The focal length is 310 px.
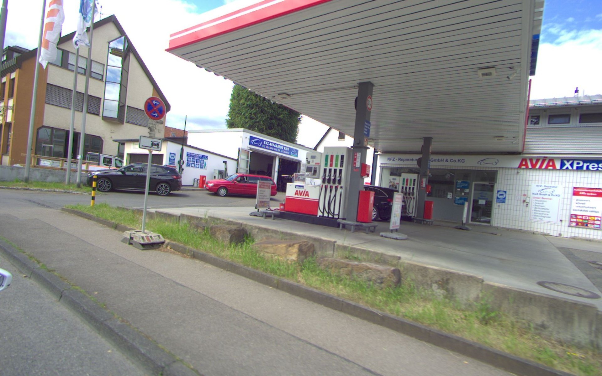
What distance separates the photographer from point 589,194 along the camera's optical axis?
13952mm

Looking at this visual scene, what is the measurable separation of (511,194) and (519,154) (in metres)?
1.97

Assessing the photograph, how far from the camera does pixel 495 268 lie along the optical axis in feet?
18.5

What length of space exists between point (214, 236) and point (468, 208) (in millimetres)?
11985

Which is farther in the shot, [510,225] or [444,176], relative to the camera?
[444,176]

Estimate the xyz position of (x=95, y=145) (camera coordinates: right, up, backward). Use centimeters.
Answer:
(-1731, 409, -2588)

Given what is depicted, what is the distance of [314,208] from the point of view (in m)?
9.01

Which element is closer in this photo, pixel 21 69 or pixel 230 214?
pixel 230 214

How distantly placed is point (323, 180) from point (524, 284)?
528 centimetres

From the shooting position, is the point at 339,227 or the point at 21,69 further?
the point at 21,69

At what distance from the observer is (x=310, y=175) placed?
913 centimetres

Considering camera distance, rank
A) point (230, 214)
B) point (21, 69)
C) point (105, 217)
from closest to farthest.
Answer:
point (105, 217) < point (230, 214) < point (21, 69)

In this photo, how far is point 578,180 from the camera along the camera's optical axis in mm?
14202

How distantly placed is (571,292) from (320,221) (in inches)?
216

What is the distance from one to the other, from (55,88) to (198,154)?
12338mm

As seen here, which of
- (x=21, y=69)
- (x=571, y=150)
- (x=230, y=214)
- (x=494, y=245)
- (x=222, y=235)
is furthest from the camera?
(x=21, y=69)

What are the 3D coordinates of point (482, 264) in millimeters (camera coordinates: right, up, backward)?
(3396, -1234, -5823)

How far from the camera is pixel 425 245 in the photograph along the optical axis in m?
7.29

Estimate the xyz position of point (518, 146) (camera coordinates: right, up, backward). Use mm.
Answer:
(9976, 2220, -14308)

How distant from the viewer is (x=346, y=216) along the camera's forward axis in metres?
8.73

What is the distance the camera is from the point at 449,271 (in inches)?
192

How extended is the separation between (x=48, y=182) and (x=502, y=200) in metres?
22.6

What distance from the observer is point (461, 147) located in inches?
619
